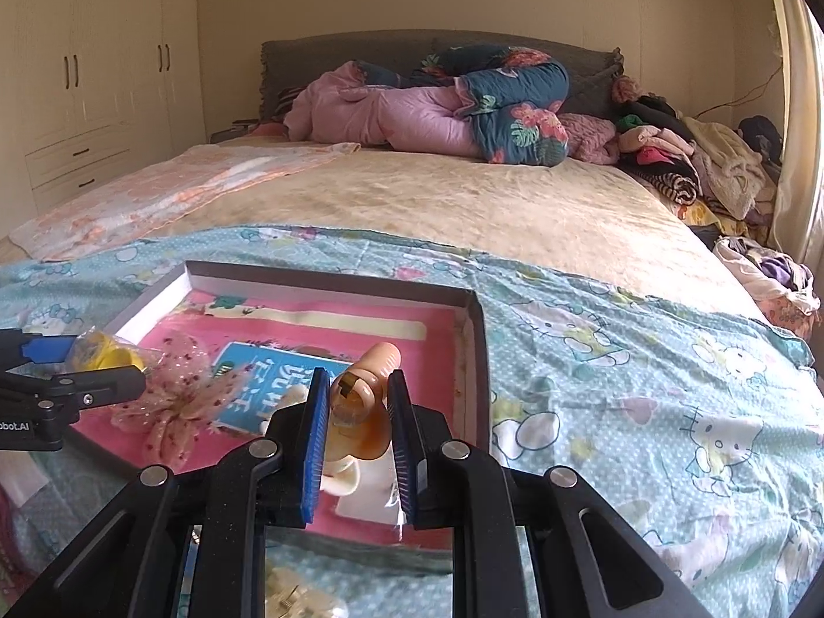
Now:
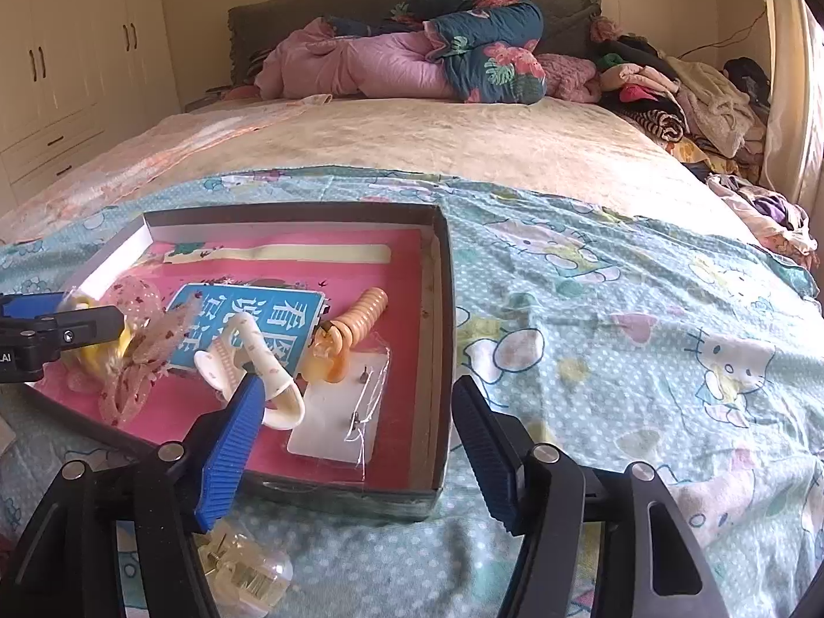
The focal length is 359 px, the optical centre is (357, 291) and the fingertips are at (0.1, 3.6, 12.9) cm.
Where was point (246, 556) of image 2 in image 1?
[312, 603]
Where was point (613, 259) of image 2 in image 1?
[624, 342]
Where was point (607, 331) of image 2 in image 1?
[613, 414]
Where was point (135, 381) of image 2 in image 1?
[181, 437]
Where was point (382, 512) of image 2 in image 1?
[422, 566]
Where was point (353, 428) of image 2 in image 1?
[392, 495]
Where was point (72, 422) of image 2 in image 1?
[119, 467]
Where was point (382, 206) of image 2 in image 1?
[419, 286]
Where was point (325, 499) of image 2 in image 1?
[372, 554]
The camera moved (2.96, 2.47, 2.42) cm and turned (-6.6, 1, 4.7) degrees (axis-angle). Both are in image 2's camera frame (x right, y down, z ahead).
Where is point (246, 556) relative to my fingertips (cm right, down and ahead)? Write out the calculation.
In image 1: (312, 603)
Lens distortion: too large to triangulate
Depth by eye ≈ 9.6 cm
Right of the camera ≈ -3.9 cm
Down from the camera ≈ 9.2 cm
Offset = (right, down, depth) - fingertips = (-3.9, 9.2, 9.6) - (0.1, 3.6, 12.9) = (-4.0, 5.6, -3.3) cm
Would closing now pinch that exact spot? no
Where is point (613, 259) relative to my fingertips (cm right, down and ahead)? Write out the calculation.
In image 1: (624, 342)
Lens distortion: too large to triangulate
Depth by eye ≈ 25.8 cm
Right of the camera ≈ 22.6 cm
Down from the camera ≈ -2.9 cm
Offset = (right, down, depth) - fingertips = (22.6, -2.9, 25.8) - (0.1, 3.6, 12.9) = (22.5, -6.5, 12.9) cm
Would closing now pinch that exact spot? no
